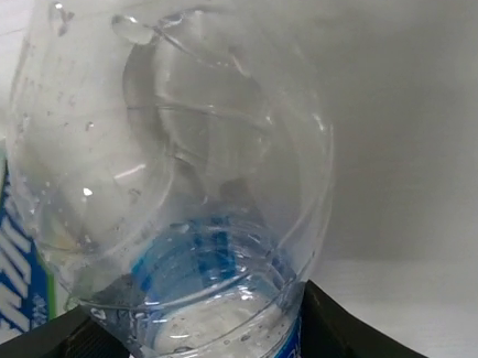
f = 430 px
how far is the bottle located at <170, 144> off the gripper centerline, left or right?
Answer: 0.012 m left.
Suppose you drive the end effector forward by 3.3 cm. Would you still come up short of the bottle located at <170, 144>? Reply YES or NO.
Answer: NO.
